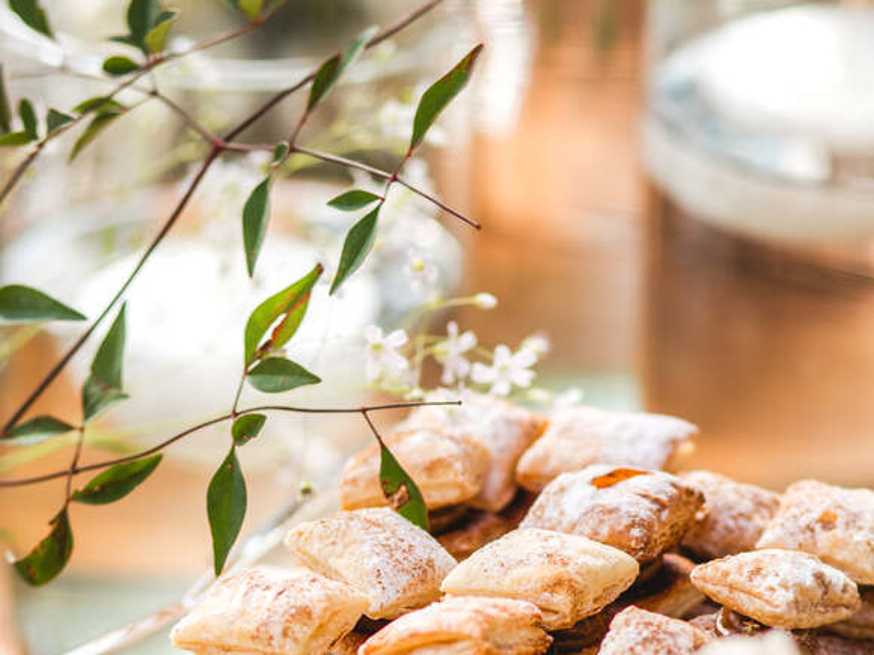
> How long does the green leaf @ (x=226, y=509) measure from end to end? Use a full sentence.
Lengthwise, the green leaf @ (x=226, y=509) comes in at around 0.031 m.
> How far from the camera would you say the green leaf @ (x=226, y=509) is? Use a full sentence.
Relative to the camera, the green leaf @ (x=226, y=509) sits at a depth of 0.648 m.
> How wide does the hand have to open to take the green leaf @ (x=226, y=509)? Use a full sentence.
Side to side, the width of the green leaf @ (x=226, y=509) is about 0.010 m.
